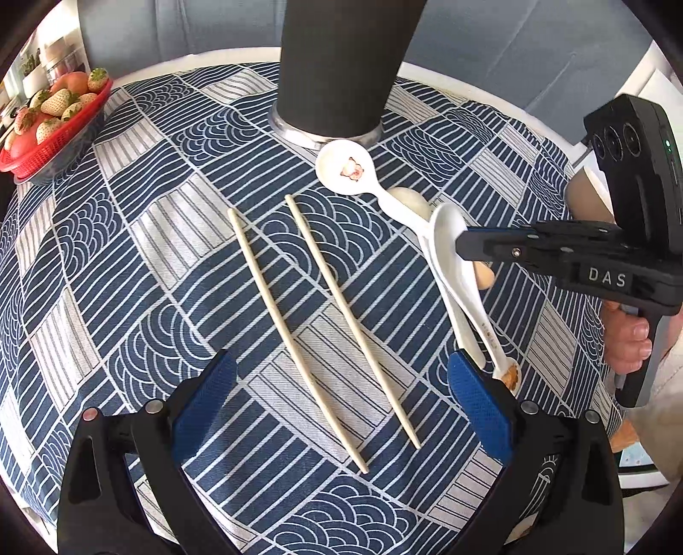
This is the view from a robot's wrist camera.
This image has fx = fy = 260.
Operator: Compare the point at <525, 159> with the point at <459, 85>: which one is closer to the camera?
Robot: the point at <525, 159>
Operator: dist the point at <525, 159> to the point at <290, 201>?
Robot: 36.5 centimeters
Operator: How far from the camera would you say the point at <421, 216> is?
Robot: 18.5 centimeters
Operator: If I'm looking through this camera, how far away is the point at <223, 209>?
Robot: 17.3 centimeters
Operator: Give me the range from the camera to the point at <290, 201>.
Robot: 18.2 centimeters
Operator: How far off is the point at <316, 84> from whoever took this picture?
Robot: 16.0 centimeters
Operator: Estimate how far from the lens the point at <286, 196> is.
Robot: 18.3 centimeters
